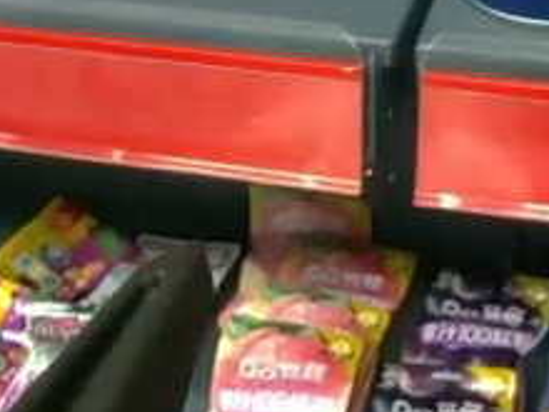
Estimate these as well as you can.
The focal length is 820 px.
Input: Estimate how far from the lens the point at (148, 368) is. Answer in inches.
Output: 4.2 in
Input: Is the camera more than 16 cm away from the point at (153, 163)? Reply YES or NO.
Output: YES
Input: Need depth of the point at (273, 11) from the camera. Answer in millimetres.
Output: 274 mm
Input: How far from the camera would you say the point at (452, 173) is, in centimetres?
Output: 24.4 cm
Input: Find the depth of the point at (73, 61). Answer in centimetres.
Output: 29.2 cm
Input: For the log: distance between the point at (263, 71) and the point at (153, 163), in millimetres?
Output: 52 mm
